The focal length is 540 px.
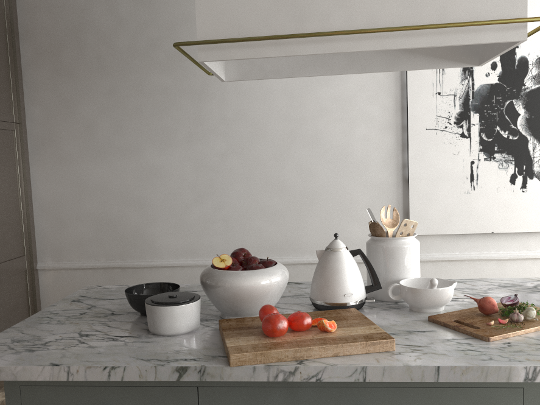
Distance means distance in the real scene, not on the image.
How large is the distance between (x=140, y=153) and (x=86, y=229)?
0.58 meters

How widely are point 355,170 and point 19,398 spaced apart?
7.16 feet

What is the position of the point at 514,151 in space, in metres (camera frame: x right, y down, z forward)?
(1.33, -0.28, 2.99)

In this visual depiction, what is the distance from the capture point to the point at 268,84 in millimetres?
3116

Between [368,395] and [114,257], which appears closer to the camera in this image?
[368,395]

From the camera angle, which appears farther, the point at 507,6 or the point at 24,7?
the point at 24,7

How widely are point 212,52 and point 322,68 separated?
1.65 ft

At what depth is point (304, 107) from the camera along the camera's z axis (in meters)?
3.11

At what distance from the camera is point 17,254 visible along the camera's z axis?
3146 mm

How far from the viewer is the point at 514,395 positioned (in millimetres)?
1280

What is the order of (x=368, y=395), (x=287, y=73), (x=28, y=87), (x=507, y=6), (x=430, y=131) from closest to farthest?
(x=368, y=395)
(x=507, y=6)
(x=287, y=73)
(x=430, y=131)
(x=28, y=87)

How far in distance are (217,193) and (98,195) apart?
730 mm

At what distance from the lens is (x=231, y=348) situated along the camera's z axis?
49.8 inches

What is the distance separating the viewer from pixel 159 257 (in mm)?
3246

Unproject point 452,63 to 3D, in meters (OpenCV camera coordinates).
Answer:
(0.62, -0.47, 1.87)

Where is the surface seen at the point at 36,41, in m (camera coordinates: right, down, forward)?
(-1.39, -0.96, 3.21)

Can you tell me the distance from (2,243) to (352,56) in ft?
7.32

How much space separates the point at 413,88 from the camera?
9.88ft

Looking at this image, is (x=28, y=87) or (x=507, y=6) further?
(x=28, y=87)

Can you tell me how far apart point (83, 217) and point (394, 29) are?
7.88 ft

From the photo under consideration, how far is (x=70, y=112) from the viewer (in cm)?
322

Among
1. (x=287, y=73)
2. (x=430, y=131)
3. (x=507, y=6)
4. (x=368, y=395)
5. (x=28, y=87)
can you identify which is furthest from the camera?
(x=28, y=87)

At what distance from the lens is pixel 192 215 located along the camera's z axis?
3210mm
